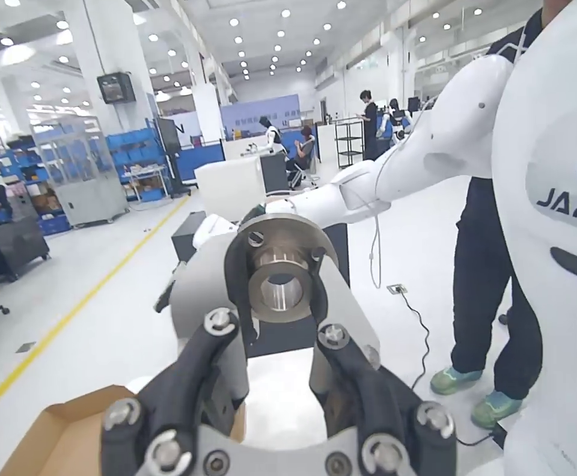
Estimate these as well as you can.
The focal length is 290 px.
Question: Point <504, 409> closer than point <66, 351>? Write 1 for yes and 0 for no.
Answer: 1

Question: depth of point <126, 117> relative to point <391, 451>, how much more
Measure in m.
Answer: Looks like 5.31 m.

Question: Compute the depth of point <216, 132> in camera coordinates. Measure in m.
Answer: 6.52 m.

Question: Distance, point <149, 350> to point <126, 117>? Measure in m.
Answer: The distance is about 5.10 m.

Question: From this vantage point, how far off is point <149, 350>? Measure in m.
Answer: Point <149, 350> sits about 1.83 m away.

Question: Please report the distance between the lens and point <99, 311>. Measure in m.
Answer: Looks like 2.39 m.

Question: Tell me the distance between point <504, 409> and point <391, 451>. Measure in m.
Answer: Close to 1.51 m.

